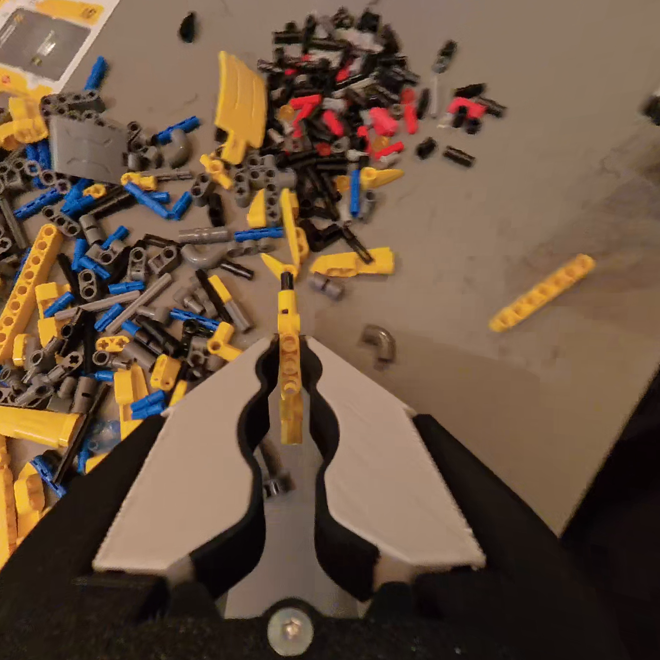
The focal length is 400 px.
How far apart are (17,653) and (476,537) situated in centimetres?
7.0

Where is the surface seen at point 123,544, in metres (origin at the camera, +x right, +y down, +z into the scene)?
(-0.035, 0.036, 0.059)

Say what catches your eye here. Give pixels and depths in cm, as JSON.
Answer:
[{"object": "yellow beam", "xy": [288, 355], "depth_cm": 14.0}, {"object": "desk", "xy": [537, 192], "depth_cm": 22.5}]

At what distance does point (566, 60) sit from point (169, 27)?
0.23 m

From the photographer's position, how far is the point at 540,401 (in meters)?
0.19

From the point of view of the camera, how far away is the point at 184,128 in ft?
0.72

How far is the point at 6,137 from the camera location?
0.666 ft

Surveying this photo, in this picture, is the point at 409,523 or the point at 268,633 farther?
the point at 409,523

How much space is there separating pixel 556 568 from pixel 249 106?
0.22m

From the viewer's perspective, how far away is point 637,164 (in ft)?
0.77

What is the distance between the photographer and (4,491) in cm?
14.5

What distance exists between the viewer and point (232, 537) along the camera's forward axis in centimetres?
6.3

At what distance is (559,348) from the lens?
195 millimetres

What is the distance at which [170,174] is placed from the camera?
0.684 ft

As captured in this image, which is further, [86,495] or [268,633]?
[86,495]

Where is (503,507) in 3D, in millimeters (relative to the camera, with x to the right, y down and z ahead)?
(31, 33, 73)

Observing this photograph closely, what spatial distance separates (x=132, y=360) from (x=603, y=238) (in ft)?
0.77
